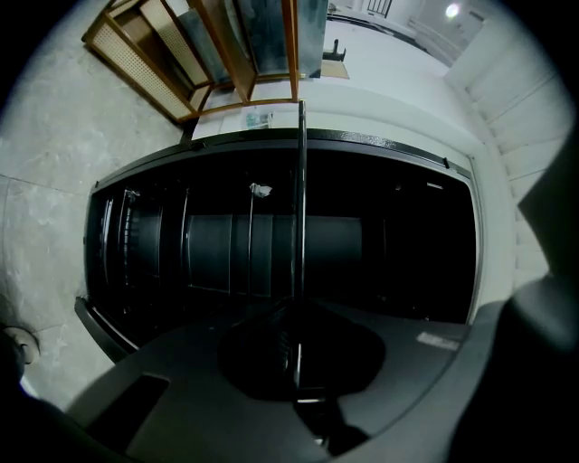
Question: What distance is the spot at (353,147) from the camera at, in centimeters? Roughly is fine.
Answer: approx. 15 cm

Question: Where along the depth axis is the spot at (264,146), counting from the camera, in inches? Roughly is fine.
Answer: approx. 6 in

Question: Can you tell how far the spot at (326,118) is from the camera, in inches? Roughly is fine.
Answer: approx. 29 in

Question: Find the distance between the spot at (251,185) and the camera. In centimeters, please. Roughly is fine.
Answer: approx. 23 cm

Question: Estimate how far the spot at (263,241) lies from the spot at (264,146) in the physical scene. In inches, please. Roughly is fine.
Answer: approx. 13 in

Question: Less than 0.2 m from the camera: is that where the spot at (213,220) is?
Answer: no

